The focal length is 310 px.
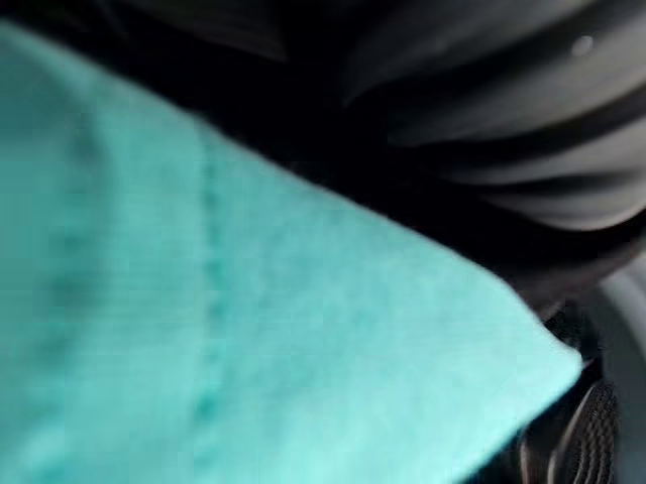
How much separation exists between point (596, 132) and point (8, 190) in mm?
100

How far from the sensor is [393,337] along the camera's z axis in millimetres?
55

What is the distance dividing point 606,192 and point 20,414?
10.6cm

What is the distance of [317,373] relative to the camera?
0.051 metres

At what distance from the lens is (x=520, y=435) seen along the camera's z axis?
113 mm

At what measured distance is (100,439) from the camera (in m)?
0.046

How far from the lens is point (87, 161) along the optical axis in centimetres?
5.7

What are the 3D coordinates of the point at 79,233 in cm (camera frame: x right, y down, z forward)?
(-4.2, -0.5, 5.3)

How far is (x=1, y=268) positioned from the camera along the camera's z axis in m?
0.050

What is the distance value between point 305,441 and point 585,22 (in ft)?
0.244

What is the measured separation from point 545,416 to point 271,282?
0.132m

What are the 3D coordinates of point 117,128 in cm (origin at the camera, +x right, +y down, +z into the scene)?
(-5.3, -3.3, 7.8)

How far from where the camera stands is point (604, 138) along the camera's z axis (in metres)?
0.054

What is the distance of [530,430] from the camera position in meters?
0.121
